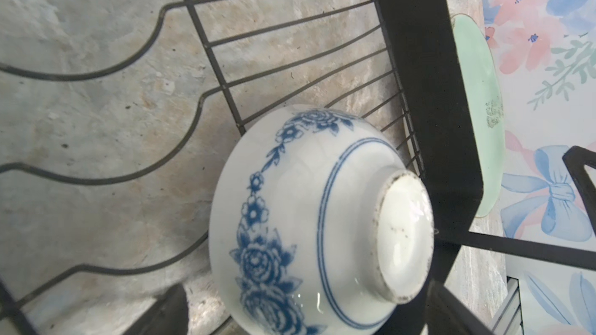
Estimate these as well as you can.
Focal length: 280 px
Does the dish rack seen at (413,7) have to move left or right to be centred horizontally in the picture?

left

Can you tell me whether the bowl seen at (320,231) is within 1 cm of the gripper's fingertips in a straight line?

No.

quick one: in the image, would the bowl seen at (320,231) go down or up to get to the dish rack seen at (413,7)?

up

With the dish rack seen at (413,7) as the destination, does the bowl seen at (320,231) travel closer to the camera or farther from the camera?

farther

